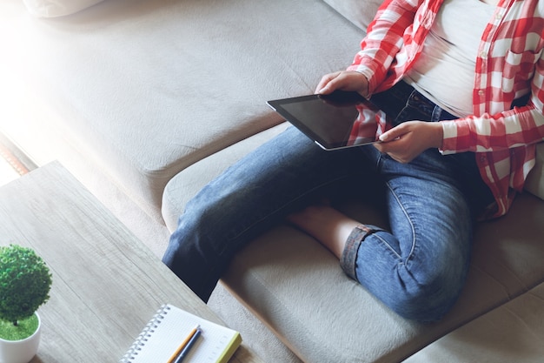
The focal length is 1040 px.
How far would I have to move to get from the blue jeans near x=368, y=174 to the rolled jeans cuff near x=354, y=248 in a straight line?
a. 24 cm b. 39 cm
a.
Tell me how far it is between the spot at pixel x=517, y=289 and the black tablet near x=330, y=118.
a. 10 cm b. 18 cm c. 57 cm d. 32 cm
c.
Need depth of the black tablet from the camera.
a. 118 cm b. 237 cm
b.
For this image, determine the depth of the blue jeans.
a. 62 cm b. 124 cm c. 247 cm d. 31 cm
c.
